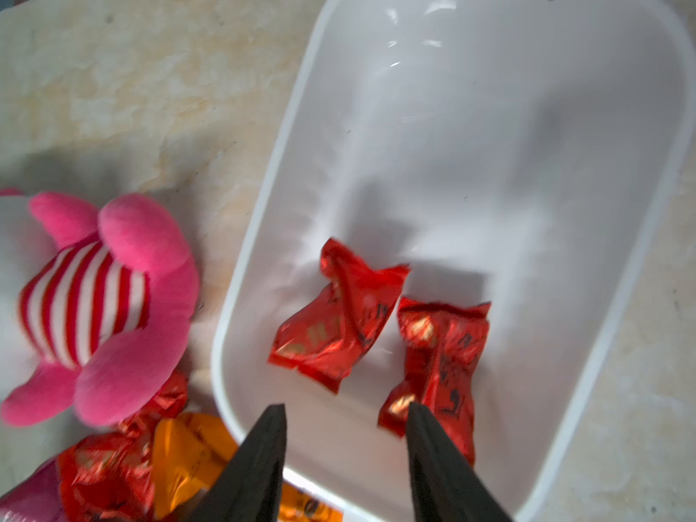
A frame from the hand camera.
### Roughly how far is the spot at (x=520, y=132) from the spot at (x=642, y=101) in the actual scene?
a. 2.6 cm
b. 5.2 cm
b

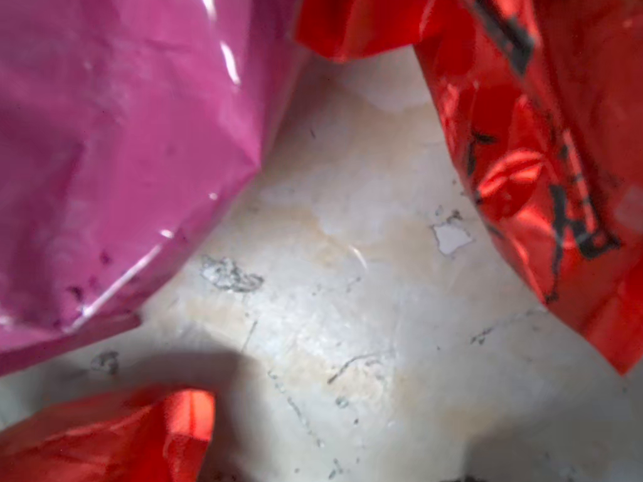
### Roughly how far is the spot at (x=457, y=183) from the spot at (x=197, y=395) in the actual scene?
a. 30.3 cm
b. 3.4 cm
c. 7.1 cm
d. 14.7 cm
c

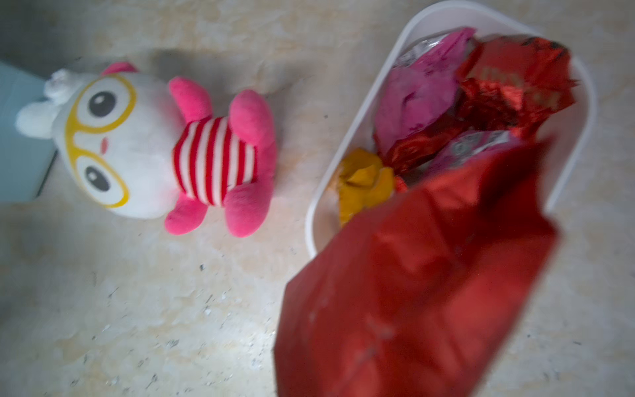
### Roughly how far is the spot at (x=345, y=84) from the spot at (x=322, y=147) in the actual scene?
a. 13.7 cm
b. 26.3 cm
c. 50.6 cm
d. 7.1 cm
d

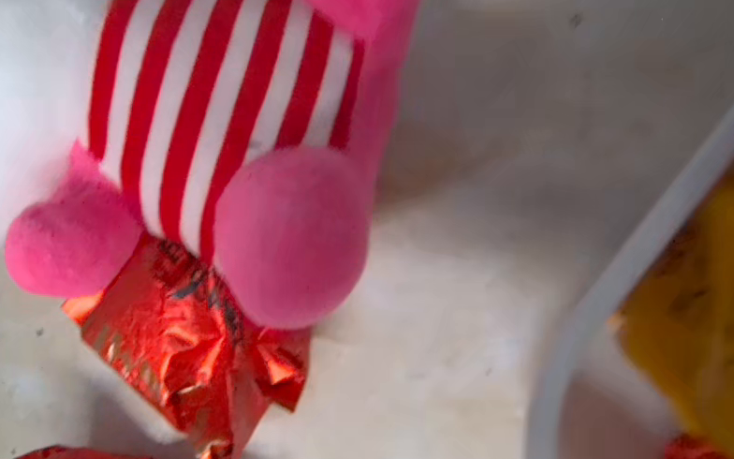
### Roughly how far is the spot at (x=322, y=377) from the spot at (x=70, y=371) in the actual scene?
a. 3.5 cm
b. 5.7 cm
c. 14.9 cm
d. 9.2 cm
d

